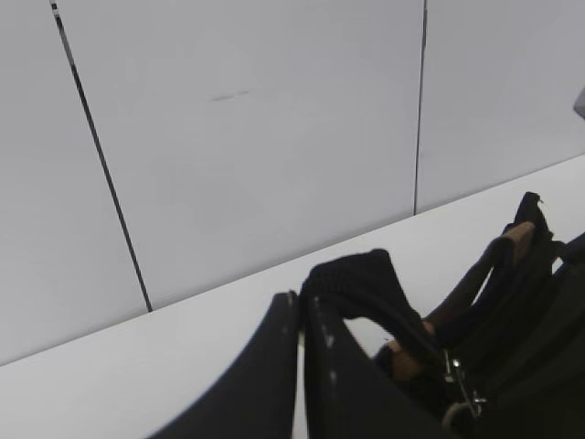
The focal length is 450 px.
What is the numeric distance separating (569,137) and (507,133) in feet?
0.48

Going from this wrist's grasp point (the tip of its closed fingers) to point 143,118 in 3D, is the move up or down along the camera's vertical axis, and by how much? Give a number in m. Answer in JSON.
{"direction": "up", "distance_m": 0.118}

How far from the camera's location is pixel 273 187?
53.5cm

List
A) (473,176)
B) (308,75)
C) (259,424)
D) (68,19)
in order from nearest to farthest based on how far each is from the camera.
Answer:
(259,424), (68,19), (308,75), (473,176)

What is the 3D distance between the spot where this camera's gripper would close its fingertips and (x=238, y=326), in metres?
0.40

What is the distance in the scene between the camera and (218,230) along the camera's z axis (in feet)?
1.73

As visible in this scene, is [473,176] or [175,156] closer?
[175,156]

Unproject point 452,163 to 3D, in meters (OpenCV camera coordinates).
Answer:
(0.225, -0.063, 0.646)

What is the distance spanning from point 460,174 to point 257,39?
1.223 feet

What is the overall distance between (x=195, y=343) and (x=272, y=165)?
214 millimetres

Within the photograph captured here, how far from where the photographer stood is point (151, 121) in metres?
0.44

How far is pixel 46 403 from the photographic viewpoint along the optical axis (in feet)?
1.43

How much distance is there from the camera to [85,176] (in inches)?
17.09

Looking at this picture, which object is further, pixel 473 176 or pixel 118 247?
pixel 473 176

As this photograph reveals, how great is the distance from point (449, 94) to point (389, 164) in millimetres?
117

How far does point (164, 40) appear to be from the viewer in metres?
0.41

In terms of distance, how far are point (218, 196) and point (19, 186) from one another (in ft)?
0.62

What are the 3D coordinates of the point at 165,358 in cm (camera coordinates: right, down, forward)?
(-13.5, 15.8, 47.0)

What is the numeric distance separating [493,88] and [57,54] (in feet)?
1.73

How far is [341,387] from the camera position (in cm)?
7.6

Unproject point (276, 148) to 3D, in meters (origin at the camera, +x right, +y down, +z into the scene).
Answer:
(-0.021, -0.067, 0.513)

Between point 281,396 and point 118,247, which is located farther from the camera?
point 118,247

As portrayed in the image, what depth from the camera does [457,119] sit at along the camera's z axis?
61.3 centimetres

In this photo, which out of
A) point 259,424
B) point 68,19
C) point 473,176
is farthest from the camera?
point 473,176

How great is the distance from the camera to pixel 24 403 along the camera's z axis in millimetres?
437

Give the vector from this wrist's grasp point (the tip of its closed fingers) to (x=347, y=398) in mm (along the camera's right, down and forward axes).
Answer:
(6, -2, -48)

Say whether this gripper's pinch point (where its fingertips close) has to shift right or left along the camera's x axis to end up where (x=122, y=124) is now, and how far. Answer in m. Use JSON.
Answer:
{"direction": "left", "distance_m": 0.166}
